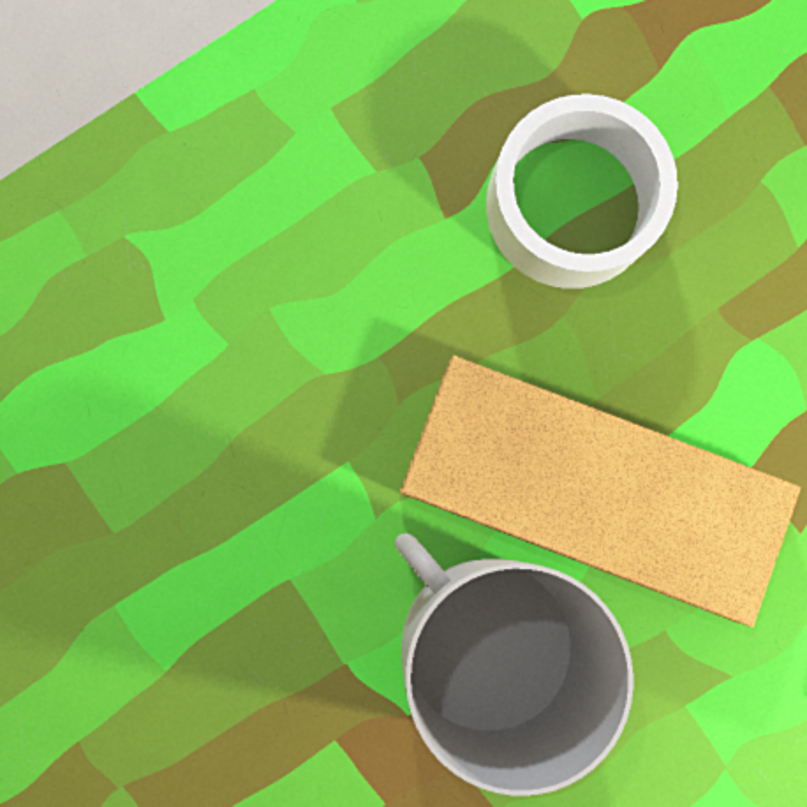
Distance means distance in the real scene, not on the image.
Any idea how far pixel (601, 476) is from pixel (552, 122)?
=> 19 cm
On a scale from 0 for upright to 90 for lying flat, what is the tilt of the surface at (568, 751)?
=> 1°
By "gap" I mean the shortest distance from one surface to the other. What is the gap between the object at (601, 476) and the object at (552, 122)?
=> 6 cm
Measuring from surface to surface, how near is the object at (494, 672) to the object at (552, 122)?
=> 15 cm
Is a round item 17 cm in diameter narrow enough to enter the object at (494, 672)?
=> no
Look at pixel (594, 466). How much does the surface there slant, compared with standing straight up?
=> 90°
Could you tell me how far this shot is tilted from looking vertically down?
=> 6°
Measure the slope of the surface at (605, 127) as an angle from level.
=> 90°
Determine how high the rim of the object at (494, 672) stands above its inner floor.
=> 12 cm
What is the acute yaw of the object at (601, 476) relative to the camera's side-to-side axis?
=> 21°
